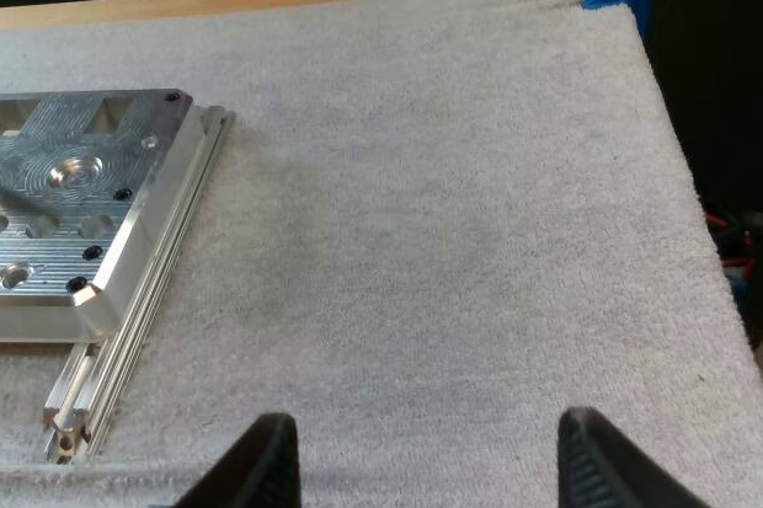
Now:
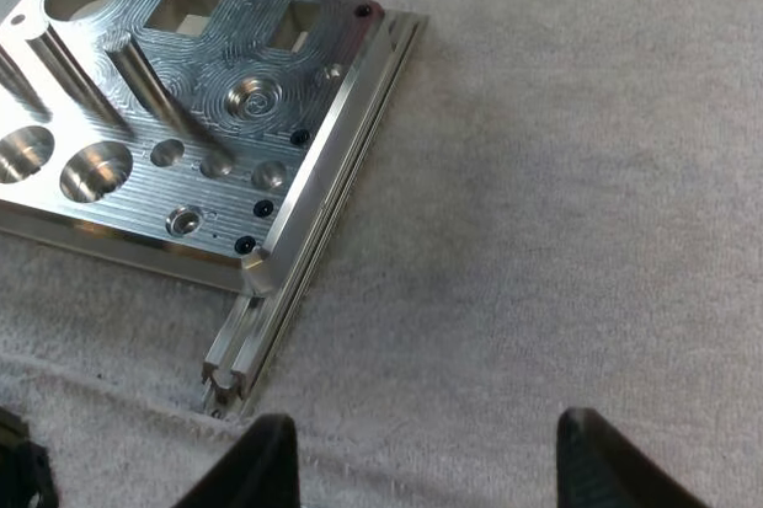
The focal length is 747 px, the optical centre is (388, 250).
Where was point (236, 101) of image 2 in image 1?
[59, 178]
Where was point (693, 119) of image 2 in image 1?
[466, 154]
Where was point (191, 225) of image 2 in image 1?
[20, 280]
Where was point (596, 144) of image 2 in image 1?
[392, 182]
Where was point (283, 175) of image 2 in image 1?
[110, 225]
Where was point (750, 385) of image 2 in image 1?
[549, 331]
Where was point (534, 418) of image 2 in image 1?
[375, 396]
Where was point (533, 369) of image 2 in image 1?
[368, 357]
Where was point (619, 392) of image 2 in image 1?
[445, 359]
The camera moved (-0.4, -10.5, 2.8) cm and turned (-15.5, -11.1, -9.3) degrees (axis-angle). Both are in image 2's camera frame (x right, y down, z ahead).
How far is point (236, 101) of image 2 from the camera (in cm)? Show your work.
In image 1: (59, 178)
Lens distortion: small
Without the rotation = (59, 178) rotated by (15.5, 11.1, 9.3) degrees = (235, -68)
Parallax in y = -68 - 101 = -169 px
Pixels from centre = -68 - 250 = -318 px
Depth = (focal length * move down - pixels from centre * move ahead) / parallax = (747 * (-10.5) - (-318) * 2.8) / (-169) = (-7843.5 - (-890.4)) / (-169) = -6953.1 / (-169) = 41.1 cm
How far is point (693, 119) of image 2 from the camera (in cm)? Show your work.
In image 1: (466, 154)
Lens distortion: small
Without the rotation = (466, 154) rotated by (15.5, 11.1, 9.3) degrees = (664, -45)
Parallax in y = -45 - 119 = -164 px
Pixels from centre = -45 - 250 = -295 px
Depth = (focal length * move down - pixels from centre * move ahead) / parallax = (747 * (-10.5) - (-295) * 2.8) / (-164) = (-7843.5 - (-826)) / (-164) = -7017.5 / (-164) = 42.8 cm
